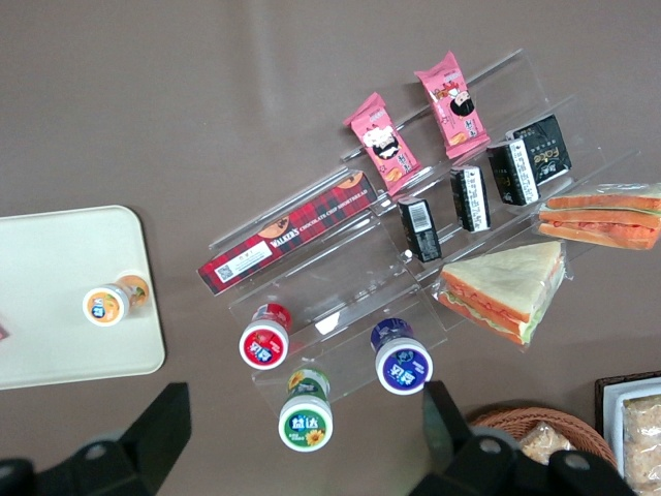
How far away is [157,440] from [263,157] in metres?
0.505

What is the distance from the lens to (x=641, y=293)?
0.626 m

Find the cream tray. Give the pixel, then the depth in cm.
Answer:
(52, 311), 61.0 cm

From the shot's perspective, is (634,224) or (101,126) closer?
(634,224)

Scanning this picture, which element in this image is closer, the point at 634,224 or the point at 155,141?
the point at 634,224

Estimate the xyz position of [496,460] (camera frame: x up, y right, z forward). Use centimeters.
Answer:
(-4.8, 3.7, 9.0)

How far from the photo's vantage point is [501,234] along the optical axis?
479mm

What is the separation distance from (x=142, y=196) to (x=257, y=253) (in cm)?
22.8

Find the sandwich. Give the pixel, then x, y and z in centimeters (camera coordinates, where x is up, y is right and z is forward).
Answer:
(610, 214), at (3.3, 26.4, 37.8)

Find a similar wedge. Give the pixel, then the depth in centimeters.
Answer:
[505,287], 38.4 centimeters

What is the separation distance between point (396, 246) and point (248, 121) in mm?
281

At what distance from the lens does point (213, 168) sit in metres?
0.581

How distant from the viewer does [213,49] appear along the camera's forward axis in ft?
1.815

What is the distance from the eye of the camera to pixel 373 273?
0.599m

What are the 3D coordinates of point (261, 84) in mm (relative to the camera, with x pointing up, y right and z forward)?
(233, -104, 563)

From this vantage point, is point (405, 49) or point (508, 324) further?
point (405, 49)

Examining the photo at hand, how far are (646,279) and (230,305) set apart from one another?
652mm

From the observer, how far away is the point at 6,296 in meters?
0.604

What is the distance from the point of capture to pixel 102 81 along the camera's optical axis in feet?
1.825

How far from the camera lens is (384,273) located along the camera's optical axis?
598 millimetres
